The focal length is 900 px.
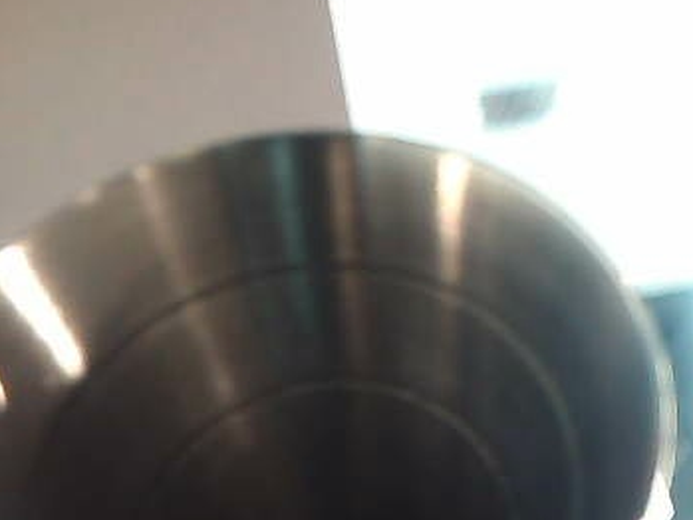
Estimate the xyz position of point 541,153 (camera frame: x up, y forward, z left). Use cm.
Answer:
(26.3, 220.3, -48.3)

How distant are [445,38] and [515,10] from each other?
0.561ft

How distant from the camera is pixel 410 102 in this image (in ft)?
6.850

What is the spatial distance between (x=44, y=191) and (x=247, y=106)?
121 millimetres

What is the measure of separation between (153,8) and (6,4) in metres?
0.087

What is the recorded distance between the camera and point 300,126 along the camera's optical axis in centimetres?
53.2

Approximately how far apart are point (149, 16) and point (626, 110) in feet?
5.892

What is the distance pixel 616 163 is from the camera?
2.235 meters

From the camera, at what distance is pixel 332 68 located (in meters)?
0.541

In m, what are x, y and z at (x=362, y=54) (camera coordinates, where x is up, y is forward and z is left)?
(0.463, 2.014, -0.034)

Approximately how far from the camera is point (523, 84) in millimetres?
2088

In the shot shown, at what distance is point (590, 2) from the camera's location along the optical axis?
1991 mm

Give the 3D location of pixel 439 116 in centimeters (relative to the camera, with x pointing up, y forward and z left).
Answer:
(34.1, 211.6, -22.0)

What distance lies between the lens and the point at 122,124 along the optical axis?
539mm

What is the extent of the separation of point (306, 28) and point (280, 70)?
0.032 m

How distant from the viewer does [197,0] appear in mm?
560

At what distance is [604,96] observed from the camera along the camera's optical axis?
212.3cm
